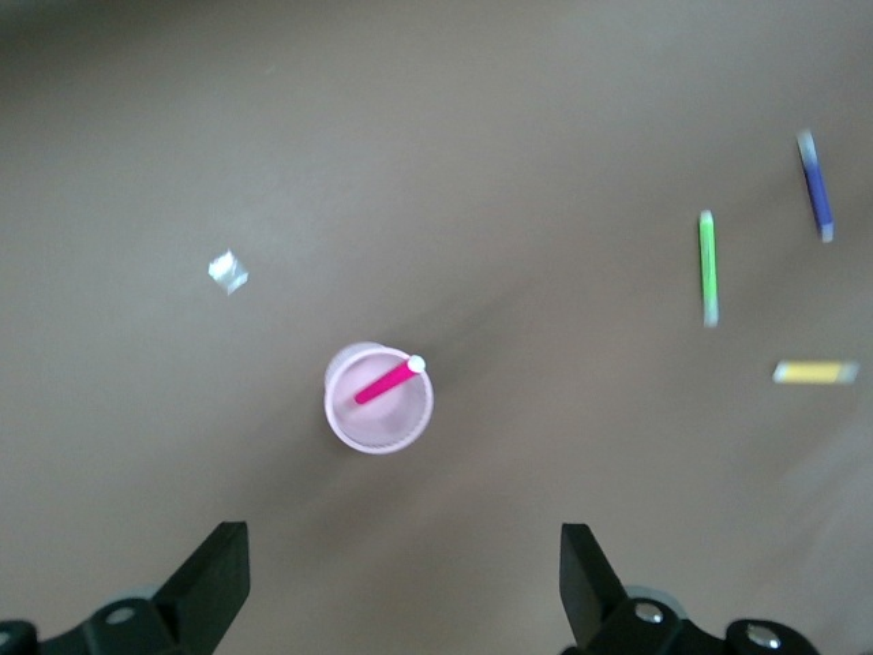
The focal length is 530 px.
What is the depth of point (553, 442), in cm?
59.9
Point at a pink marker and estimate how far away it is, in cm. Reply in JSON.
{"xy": [413, 365], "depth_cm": 44.0}
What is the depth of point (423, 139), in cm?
54.2
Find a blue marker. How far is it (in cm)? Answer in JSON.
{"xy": [805, 139], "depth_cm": 67.0}
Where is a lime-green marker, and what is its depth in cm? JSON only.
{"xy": [707, 225], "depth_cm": 63.0}
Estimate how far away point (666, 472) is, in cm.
64.3
